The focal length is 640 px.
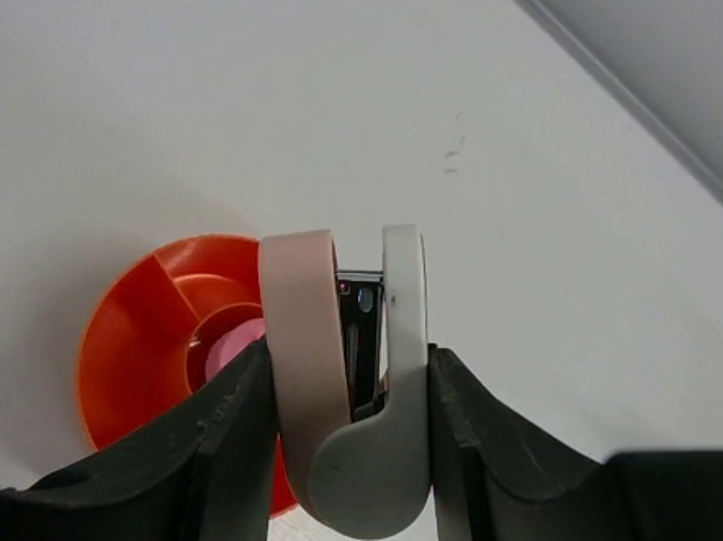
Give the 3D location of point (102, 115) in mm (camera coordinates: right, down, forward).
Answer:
(-173, -103, 433)

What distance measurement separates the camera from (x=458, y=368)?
12.6 centimetres

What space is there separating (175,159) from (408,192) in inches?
7.36

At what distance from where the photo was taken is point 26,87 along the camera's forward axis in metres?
0.417

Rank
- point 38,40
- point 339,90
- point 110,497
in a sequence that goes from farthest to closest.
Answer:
point 339,90 > point 38,40 > point 110,497

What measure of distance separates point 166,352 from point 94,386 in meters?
0.039

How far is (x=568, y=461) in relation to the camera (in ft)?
0.259

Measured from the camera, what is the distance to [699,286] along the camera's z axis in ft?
2.213

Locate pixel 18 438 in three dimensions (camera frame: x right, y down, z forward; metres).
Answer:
(-0.188, 0.093, 0.355)

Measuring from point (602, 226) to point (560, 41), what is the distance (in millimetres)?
221

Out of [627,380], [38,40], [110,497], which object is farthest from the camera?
[627,380]

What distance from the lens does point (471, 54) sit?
62.0 cm

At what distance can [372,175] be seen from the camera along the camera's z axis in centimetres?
52.0

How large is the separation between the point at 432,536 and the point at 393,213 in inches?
9.69

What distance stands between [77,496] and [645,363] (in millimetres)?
616

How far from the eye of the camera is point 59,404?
0.370 m

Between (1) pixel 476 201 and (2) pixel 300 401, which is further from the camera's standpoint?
(1) pixel 476 201

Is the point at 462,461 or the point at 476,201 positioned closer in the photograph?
the point at 462,461

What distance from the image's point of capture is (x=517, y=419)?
0.097 m

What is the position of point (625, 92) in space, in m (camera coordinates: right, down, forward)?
(0.305, -0.206, 0.730)

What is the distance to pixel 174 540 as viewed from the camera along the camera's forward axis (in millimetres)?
70

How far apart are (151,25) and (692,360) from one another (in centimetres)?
58.0

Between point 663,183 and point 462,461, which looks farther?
point 663,183
